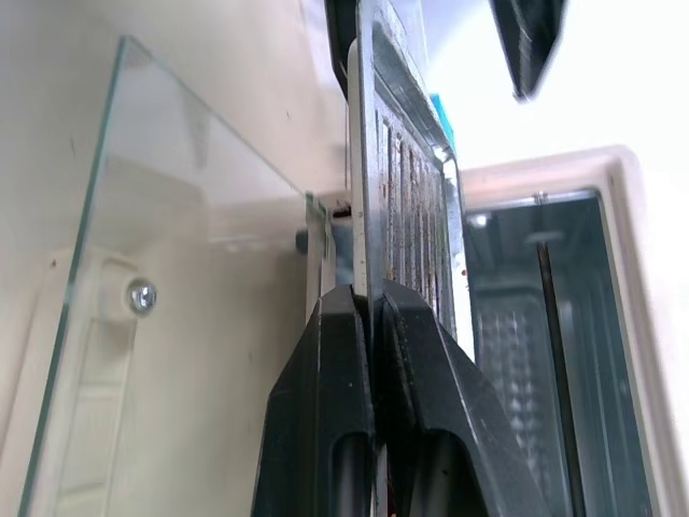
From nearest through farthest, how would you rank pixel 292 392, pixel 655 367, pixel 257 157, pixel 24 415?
1. pixel 292 392
2. pixel 24 415
3. pixel 655 367
4. pixel 257 157

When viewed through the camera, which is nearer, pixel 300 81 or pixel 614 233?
pixel 614 233

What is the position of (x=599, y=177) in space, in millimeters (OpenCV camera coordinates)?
(122, -38, 198)

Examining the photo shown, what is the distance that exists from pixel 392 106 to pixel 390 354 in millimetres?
101

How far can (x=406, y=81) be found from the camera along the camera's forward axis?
14.0 cm

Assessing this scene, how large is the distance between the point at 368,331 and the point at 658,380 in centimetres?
16.8

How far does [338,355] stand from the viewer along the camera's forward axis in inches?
2.56

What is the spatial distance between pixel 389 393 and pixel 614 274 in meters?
0.18

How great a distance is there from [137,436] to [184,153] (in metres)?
0.12

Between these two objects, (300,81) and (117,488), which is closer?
(117,488)

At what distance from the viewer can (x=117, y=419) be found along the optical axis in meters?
0.15

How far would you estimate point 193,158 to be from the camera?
0.21m

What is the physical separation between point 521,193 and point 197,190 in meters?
0.16

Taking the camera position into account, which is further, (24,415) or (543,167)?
(543,167)

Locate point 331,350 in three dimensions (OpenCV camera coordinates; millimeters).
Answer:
(-1, 14, 66)

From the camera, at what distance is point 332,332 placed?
0.228ft

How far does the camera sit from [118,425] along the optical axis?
0.15m

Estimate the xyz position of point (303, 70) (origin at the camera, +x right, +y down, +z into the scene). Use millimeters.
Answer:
(-30, -156, 352)

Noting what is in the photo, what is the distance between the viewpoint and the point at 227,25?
259mm

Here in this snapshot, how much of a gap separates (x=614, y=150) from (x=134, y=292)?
21.8cm

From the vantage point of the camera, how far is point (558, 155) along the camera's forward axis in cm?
20.9

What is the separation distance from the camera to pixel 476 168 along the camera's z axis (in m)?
0.22

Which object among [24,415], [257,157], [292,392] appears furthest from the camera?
[257,157]
